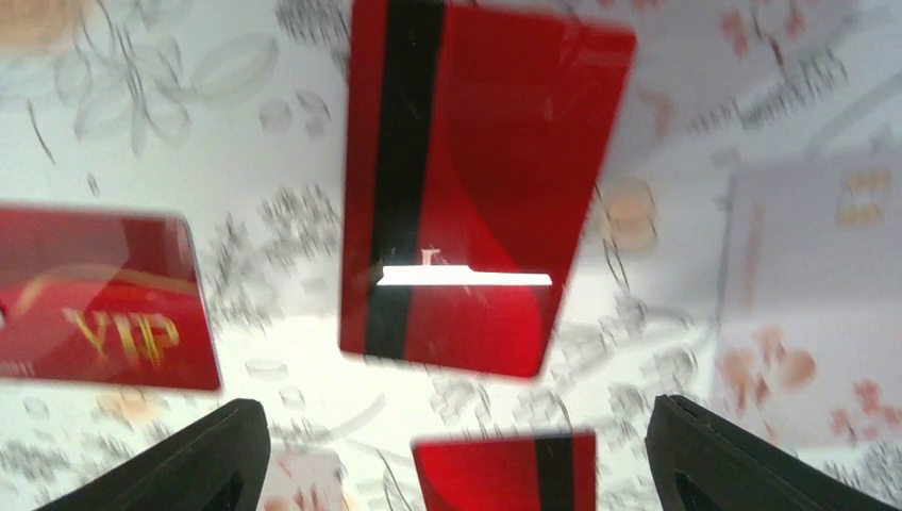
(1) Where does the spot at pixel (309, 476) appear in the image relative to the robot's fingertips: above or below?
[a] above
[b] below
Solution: b
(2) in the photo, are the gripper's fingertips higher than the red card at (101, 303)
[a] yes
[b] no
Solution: b
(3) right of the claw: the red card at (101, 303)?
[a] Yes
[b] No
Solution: b
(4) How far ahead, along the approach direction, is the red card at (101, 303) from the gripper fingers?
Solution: 0.027 metres.
